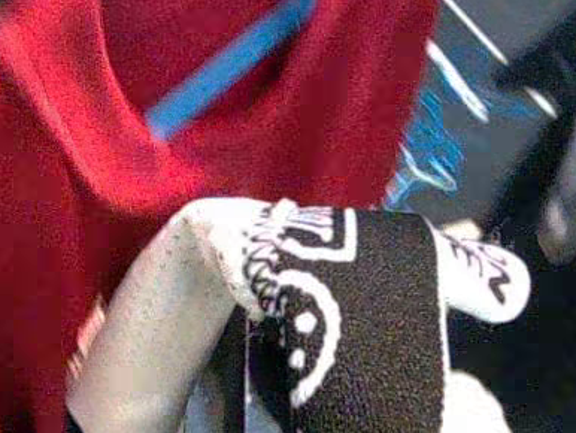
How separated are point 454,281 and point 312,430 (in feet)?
0.09

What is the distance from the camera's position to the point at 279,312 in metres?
0.07

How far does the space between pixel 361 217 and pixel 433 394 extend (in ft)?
0.08

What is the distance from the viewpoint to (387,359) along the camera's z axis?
6.7 centimetres

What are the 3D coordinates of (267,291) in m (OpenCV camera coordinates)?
(-0.002, 0.009, 0.070)

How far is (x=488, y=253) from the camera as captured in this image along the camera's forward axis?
8.3 cm

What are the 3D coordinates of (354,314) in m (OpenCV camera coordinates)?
(0.007, 0.011, 0.069)

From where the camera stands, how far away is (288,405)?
72mm

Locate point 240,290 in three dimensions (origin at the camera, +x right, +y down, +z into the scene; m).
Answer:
(-0.006, 0.009, 0.073)

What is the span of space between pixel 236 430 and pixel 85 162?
10.1cm

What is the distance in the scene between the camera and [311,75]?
0.23 m

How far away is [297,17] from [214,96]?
4.0 centimetres

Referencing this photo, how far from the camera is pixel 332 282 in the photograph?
7.0cm

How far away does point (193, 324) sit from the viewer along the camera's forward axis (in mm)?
91

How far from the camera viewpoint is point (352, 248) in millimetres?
74

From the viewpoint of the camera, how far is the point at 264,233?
0.246ft
